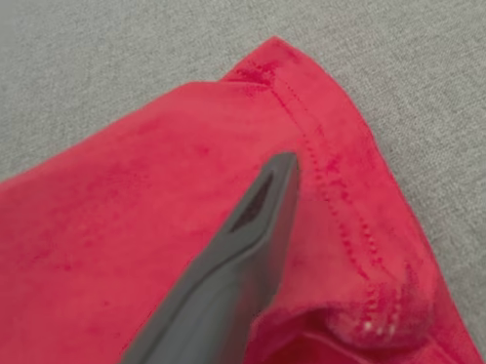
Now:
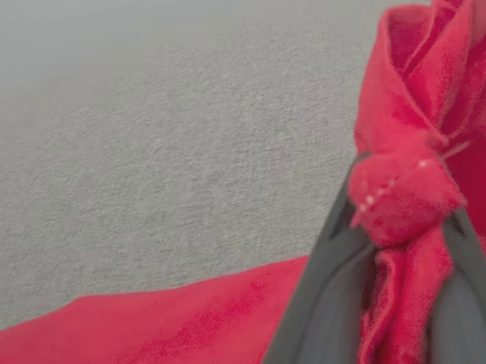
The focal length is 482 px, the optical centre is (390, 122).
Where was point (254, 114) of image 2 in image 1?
out of view
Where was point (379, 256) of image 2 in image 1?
moved
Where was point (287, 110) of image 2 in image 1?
out of view
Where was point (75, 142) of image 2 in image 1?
out of view
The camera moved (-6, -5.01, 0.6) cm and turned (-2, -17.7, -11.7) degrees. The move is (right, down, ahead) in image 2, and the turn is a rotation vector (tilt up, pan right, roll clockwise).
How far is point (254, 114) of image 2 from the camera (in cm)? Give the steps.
Same point in image 1: out of view, so can't triangulate
Depth by eye ≈ 26.8 cm
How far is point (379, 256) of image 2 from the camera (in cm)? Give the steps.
Same point in image 1: it moved, so can't triangulate
Depth by eye ≈ 7.7 cm
